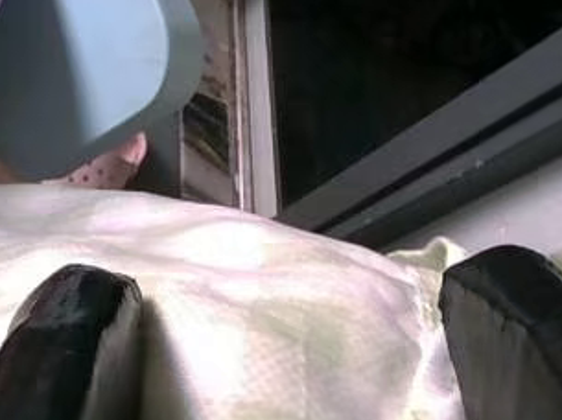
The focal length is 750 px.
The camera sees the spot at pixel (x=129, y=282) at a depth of 9.0 centimetres.
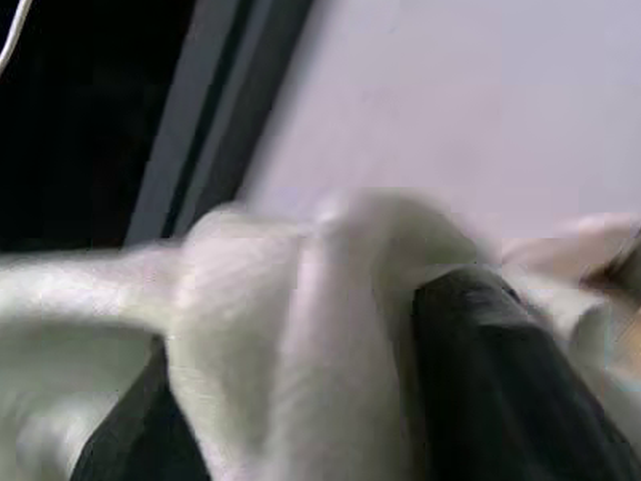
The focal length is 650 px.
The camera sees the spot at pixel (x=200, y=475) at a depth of 5.6 centimetres.
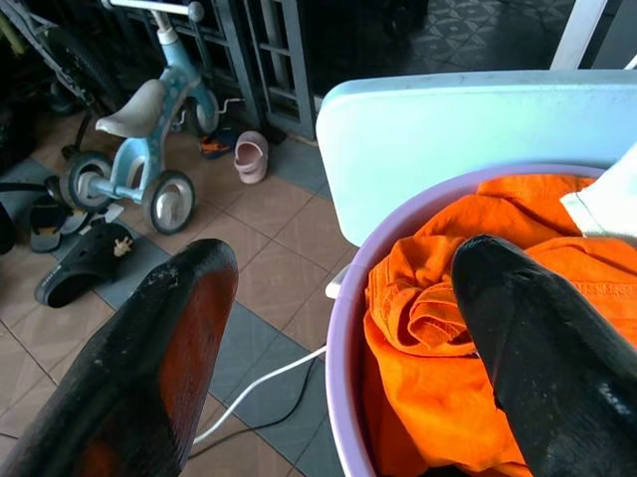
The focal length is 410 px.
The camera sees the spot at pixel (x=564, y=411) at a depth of 6.1 centimetres.
